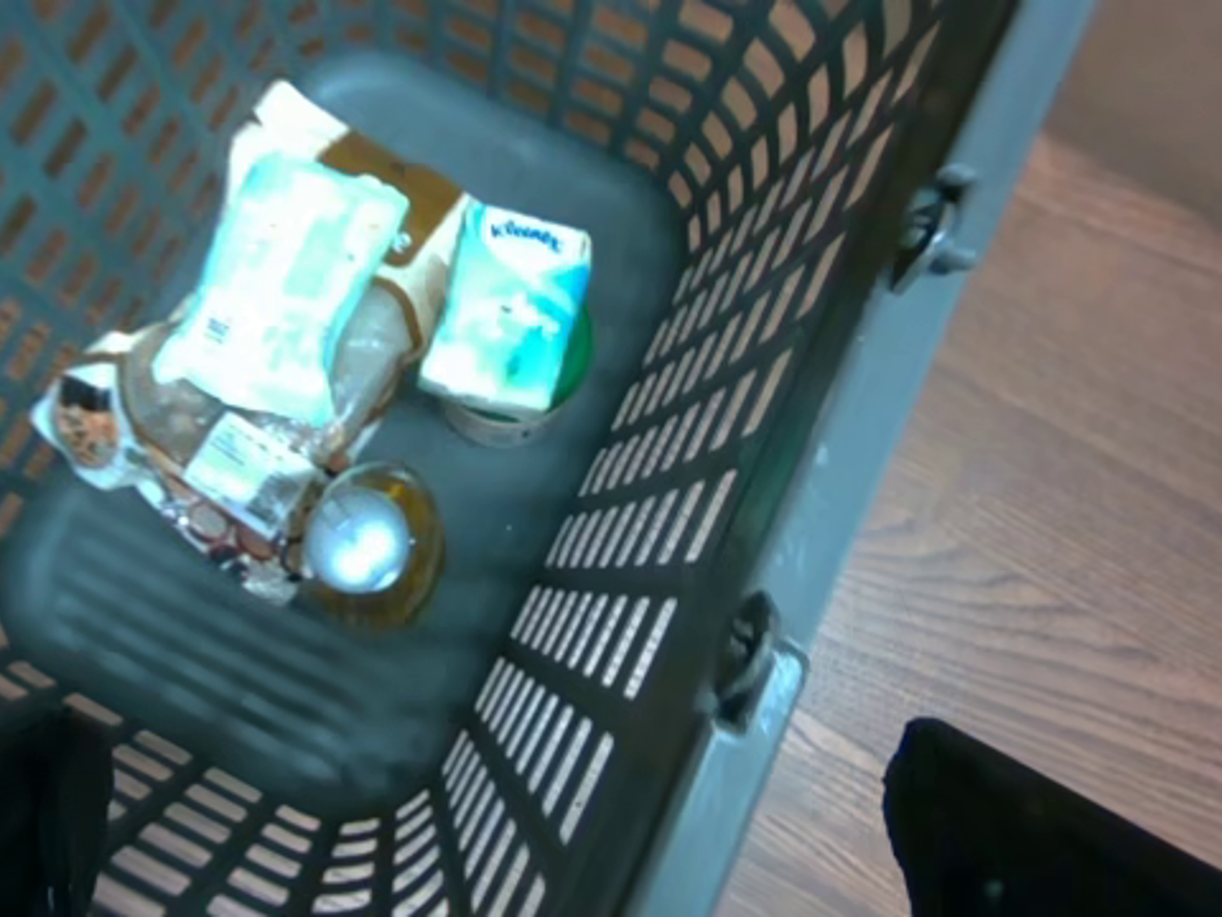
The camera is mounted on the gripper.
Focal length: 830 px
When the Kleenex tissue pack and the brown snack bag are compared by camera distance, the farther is the brown snack bag.
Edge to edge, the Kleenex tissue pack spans 5.0 centimeters.
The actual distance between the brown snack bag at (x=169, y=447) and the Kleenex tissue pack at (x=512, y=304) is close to 17.3 centimeters.
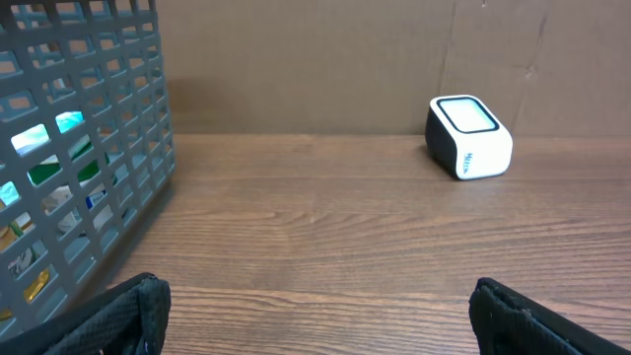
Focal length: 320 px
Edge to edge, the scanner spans 12.3 centimeters.
